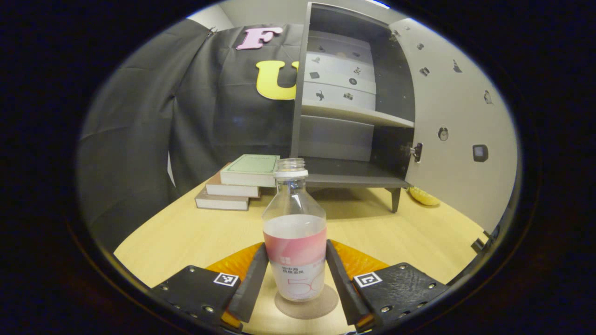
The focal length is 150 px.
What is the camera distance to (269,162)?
0.568 meters

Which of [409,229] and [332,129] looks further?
[332,129]

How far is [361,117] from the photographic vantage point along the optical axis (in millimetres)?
395

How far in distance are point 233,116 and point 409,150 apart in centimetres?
83.4

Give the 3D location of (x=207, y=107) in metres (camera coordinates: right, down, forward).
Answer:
(-0.522, -0.411, 0.689)

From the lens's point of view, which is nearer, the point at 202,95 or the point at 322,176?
the point at 322,176

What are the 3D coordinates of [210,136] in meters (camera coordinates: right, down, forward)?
(-0.507, -0.222, 0.747)

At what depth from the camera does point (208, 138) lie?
2.459 ft

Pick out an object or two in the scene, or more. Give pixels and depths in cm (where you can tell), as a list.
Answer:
- pale cabinet door (458, 139)
- clear bottle (294, 232)
- round brown coaster (311, 308)
- pale wooden table (186, 232): 27.8 cm
- dark cabinet (354, 172): 43.3 cm

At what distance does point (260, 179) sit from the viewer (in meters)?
0.445

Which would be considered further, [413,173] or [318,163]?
[318,163]

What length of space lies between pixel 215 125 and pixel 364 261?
2.981 ft

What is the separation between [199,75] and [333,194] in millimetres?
1097

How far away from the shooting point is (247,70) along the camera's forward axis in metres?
0.662

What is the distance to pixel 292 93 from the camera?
0.708 m

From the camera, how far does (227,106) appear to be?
708mm

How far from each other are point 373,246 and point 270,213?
1.047ft

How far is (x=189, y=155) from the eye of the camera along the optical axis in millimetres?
748
